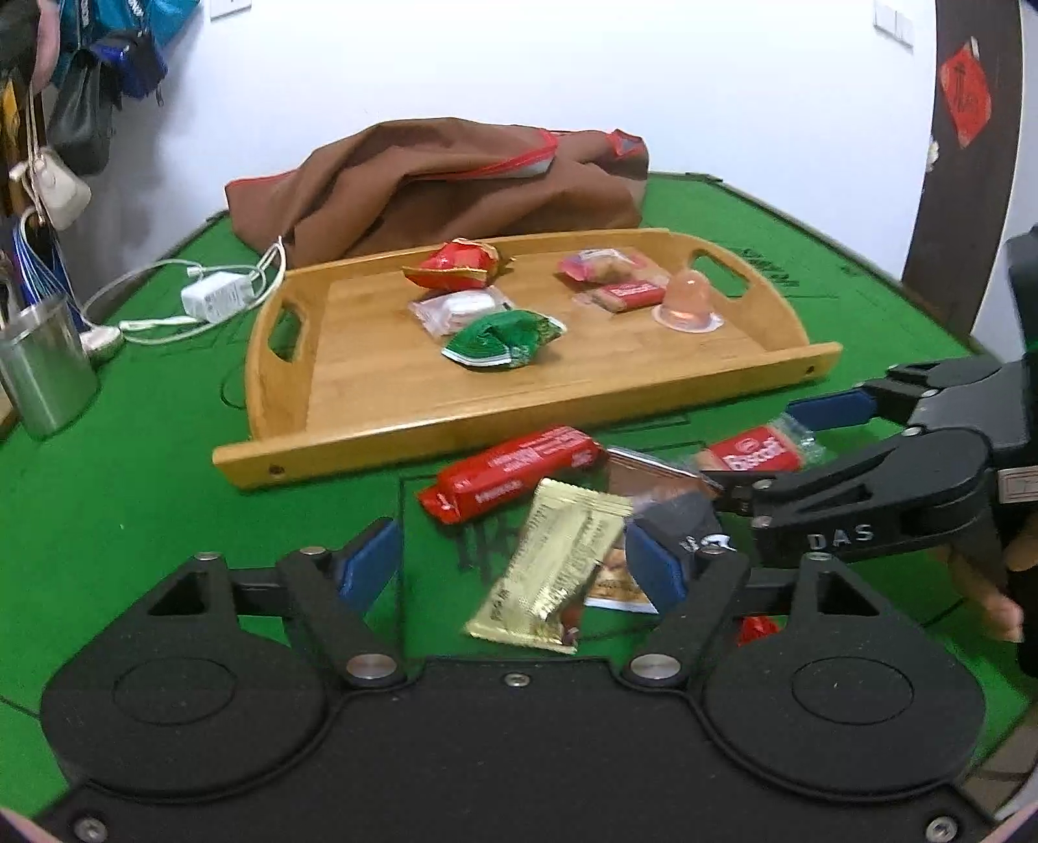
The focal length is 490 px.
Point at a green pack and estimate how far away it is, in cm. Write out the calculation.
Pixel: (503, 338)
Opposite edges: (447, 341), (559, 337)
Apparent size = √((559 - 447)² + (341 - 337)²) = 112 px
True size ≈ 6.6 cm
Distance from the camera = focal length · true size / apparent size = 490 · 6.6 / 112 = 28.9 cm
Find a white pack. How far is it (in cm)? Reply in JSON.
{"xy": [461, 308], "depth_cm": 30.6}
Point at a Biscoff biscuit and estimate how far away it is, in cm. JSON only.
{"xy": [753, 454], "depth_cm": 22.3}
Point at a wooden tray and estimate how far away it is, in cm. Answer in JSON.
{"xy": [364, 428], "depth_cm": 21.5}
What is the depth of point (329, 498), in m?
0.218
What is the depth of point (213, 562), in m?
0.084
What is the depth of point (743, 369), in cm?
25.2
